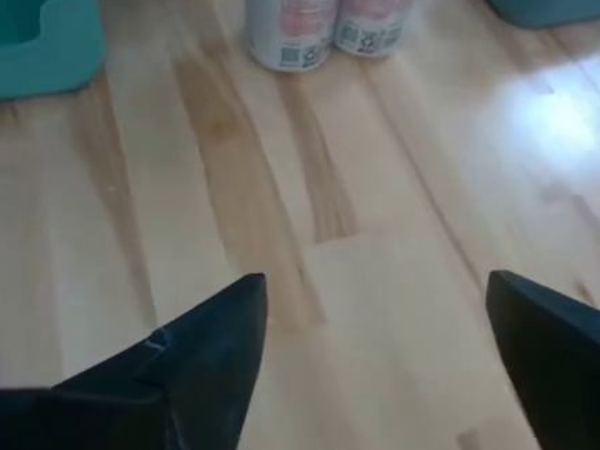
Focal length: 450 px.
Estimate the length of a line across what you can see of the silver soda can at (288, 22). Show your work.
True span ≈ 6.1 cm
Opposite edges: (246, 22), (333, 22)
Span in the image = 333 − 246 = 87 px
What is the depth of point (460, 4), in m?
0.426
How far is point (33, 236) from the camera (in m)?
0.247
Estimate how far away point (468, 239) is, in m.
0.304
